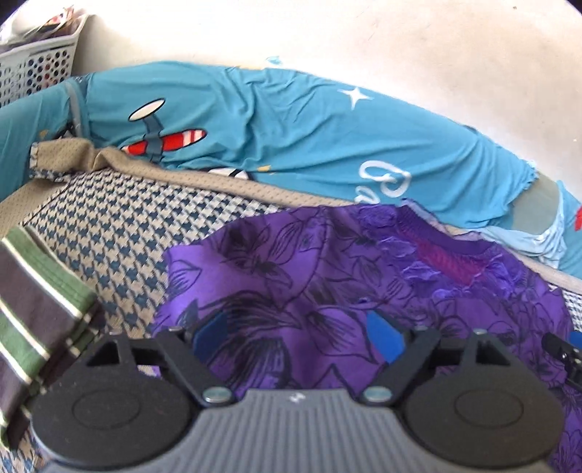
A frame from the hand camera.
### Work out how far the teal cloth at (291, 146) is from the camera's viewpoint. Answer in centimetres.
Approximately 36.6 cm.

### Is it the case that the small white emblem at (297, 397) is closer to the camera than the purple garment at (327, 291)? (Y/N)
Y.

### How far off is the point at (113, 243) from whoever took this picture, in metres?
Approximately 0.254 m.

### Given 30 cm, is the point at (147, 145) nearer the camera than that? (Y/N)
N.

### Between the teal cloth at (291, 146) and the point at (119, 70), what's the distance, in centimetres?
Approximately 36.9 cm.

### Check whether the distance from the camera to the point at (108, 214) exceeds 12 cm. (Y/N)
Y.

